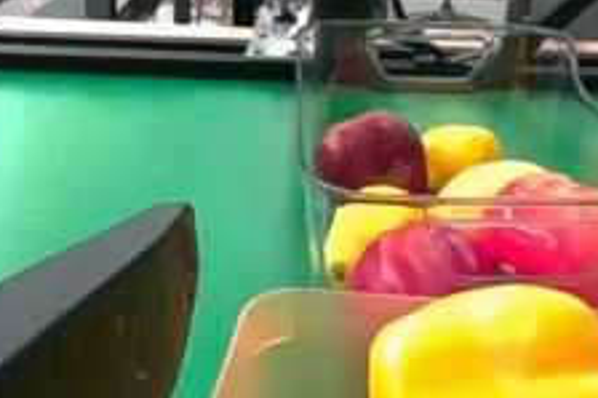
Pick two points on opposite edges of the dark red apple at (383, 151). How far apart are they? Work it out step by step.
Actual size ≈ 5.8 cm
Opposite edges: (319, 148), (423, 153)
Size in pixels = √((423 − 319)² + (153 − 148)²) = 104 px
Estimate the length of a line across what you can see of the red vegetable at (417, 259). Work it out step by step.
Actual size ≈ 5.1 cm
Opposite edges: (361, 259), (479, 259)
Size in pixels = 479 − 361 = 118 px
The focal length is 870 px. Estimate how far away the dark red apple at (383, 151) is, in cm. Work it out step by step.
Distance = focal length × actual size / size in pixels = 870 × 5.8 / 104 = 48.5 cm
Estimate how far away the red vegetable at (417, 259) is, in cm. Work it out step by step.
Distance = focal length × actual size / size in pixels = 870 × 5.1 / 118 = 37.6 cm
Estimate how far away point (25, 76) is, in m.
0.732
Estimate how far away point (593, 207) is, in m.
0.366
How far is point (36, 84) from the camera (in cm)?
71.2
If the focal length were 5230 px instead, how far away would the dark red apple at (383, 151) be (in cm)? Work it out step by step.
Distance = focal length × actual size / size in pixels = 5230 × 5.8 / 104 = 291.7 cm
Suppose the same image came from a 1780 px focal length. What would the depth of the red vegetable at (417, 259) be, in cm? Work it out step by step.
Distance = focal length × actual size / size in pixels = 1780 × 5.1 / 118 = 76.9 cm
